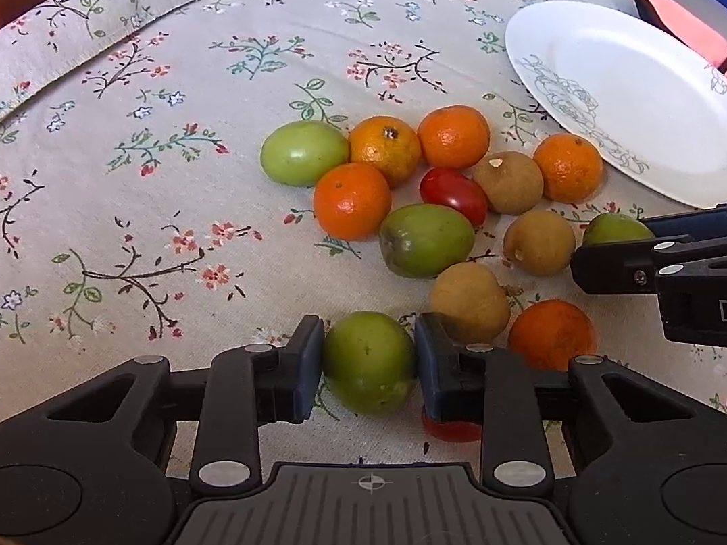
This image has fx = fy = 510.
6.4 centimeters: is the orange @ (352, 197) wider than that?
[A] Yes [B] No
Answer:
[B]
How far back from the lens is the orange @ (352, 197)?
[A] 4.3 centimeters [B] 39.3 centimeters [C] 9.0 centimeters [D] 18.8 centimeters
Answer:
[D]
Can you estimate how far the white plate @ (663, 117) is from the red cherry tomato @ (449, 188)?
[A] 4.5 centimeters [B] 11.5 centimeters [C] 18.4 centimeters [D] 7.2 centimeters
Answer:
[C]
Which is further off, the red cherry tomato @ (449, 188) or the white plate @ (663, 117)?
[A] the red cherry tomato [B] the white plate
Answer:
[B]
